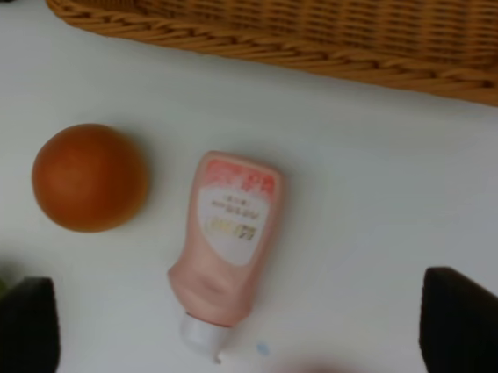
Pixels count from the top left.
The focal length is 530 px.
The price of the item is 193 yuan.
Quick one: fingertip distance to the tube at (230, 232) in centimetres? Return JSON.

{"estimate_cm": 19.0}

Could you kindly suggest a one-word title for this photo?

Tabletop

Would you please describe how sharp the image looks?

Slightly soft and blurry

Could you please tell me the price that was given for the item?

193 yuan

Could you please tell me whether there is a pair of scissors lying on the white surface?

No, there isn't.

